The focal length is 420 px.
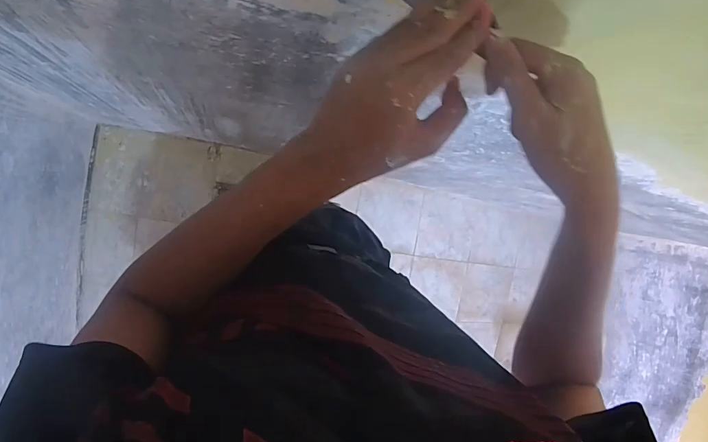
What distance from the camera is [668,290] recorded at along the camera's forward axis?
1.932 metres

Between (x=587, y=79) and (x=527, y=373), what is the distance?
293 millimetres

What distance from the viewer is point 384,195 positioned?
229.1cm

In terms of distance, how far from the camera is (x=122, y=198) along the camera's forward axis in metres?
1.946

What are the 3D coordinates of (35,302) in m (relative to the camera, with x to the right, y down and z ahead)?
(-1.281, 0.327, 1.325)

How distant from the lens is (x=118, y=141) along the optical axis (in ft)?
6.142

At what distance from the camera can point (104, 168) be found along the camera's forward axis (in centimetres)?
187.3

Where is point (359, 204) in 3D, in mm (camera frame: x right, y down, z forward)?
(32, -88, 2305)

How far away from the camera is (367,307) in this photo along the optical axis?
32.7 centimetres

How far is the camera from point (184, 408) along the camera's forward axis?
18.9cm

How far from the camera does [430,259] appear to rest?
254.1cm

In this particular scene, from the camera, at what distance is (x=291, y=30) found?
42.6 cm

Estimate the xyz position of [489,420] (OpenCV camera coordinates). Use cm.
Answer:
(7.8, 11.4, 21.5)
